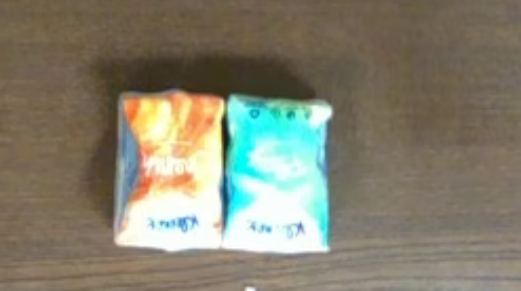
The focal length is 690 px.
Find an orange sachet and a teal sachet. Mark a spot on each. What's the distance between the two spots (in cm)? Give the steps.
Orange sachet: pixel (171, 169), depth ~ 32.8 cm
Teal sachet: pixel (279, 171), depth ~ 32.6 cm
Offset in the image plane ~ 5.1 cm
Depth offset = 32.8 - 32.6 = 0.2 cm
Distance = sqrt(offset in the image plane**2 + depth offset**2) = sqrt(5.1**2 + 0.2**2) = 5.1 cm
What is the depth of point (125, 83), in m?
0.354
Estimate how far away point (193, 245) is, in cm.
33.5
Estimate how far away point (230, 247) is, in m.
0.335
